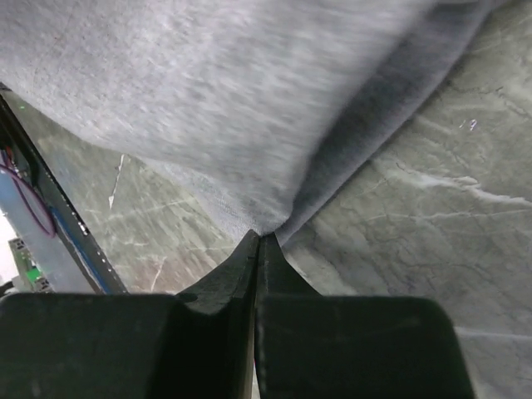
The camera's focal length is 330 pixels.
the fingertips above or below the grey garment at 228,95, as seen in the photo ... below
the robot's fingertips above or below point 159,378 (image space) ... above
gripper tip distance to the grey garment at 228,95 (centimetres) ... 6
